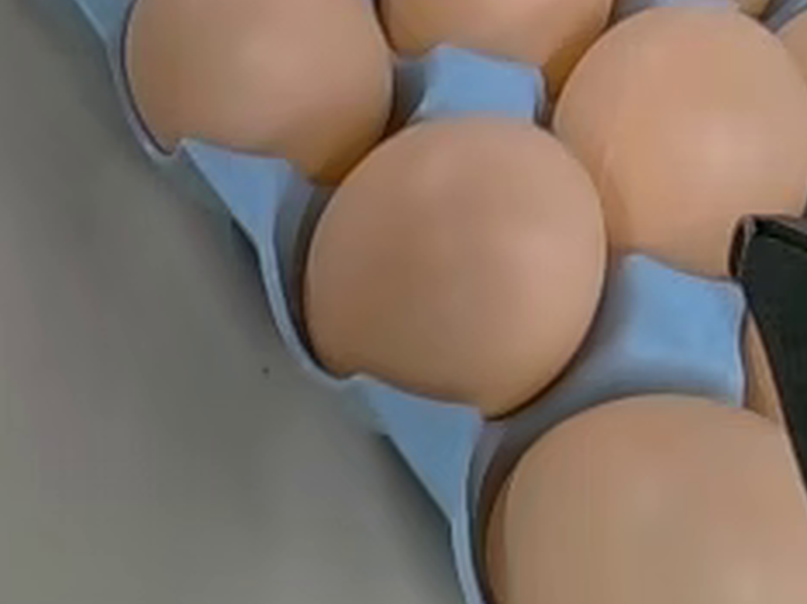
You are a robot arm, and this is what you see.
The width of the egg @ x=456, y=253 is 3.9 centimeters.
